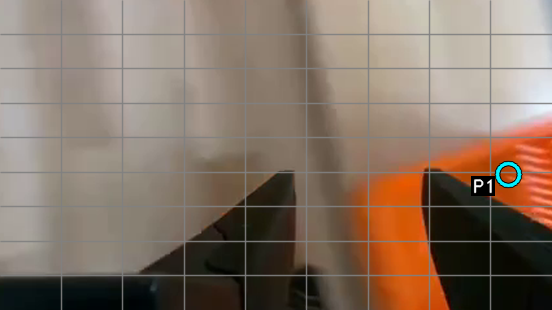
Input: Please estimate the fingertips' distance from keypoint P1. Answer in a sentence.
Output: The fingertips are 21 centimetres from keypoint P1.
